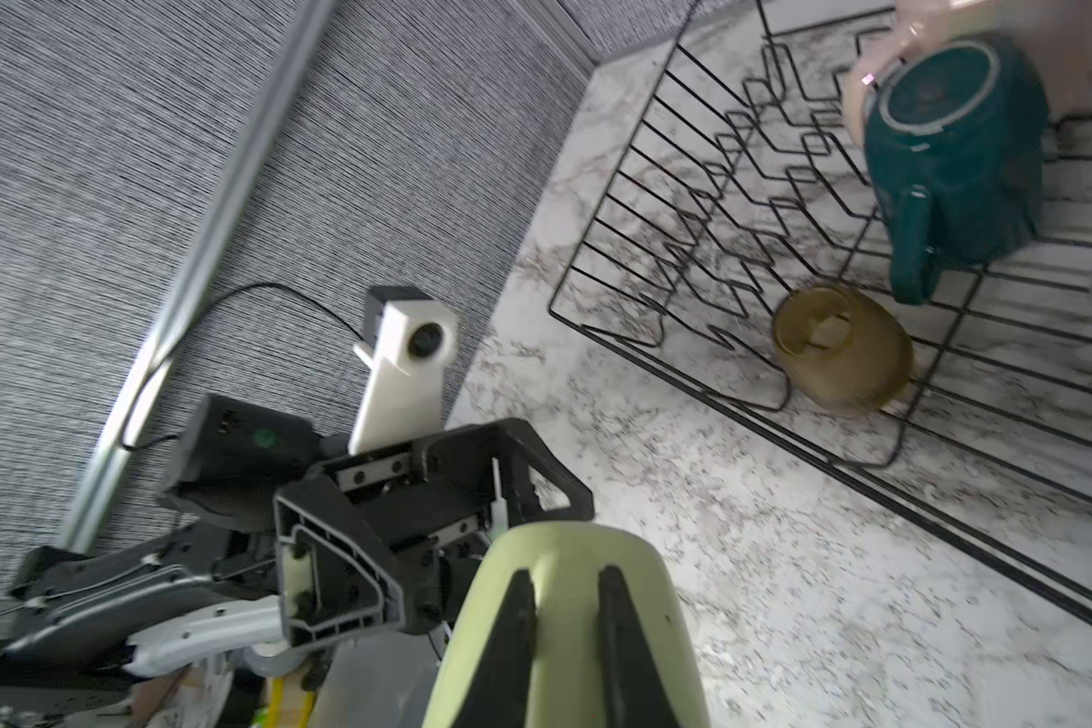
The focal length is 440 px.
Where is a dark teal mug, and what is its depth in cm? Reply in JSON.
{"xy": [955, 125], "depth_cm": 21.3}
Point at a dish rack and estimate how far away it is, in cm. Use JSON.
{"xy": [735, 213], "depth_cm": 46.1}
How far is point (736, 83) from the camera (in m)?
0.522
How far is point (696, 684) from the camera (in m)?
0.101
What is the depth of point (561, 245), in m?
0.676
